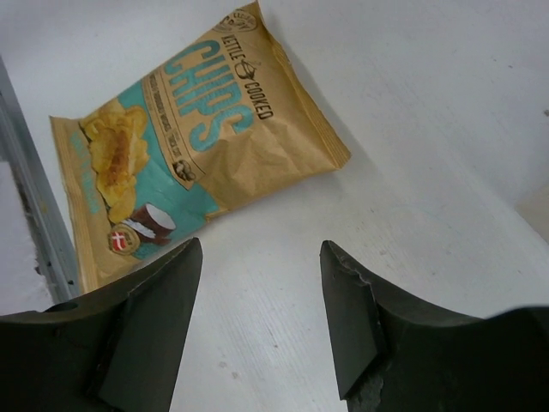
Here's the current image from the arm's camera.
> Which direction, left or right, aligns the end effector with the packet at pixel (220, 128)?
Pretty sure it's left.
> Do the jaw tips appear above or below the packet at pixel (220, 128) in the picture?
In the picture, the jaw tips are below the packet at pixel (220, 128).
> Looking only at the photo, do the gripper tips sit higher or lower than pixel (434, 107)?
In the photo, the gripper tips appear lower than pixel (434, 107).
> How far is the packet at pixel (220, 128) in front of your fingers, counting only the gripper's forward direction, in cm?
13.2 cm or so.
